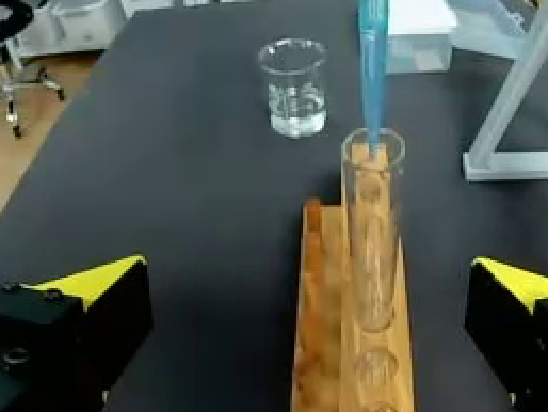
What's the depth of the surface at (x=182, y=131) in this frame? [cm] Approx. 48.8 cm
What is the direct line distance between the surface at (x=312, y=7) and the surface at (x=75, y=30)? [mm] Approx. 1757 mm
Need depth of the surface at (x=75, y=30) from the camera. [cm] Approx. 196.5 cm
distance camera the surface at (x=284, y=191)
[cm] Approx. 41.5 cm
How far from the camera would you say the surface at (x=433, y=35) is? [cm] Approx. 47.2 cm
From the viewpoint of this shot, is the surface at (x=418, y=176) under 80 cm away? Yes
